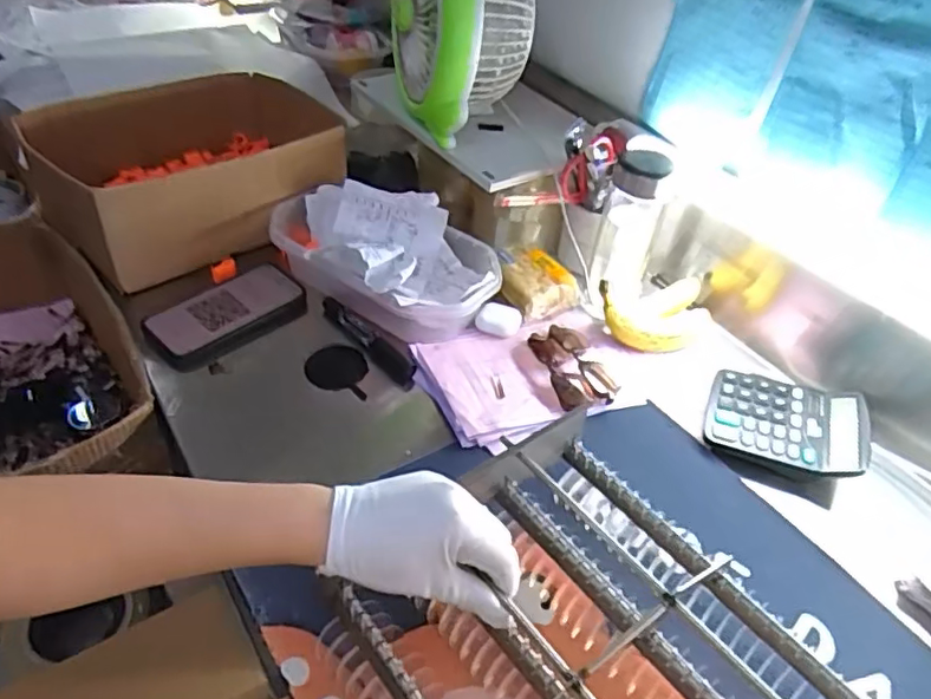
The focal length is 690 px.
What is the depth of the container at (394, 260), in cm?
77.6
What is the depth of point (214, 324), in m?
0.728
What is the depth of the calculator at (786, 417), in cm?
67.9
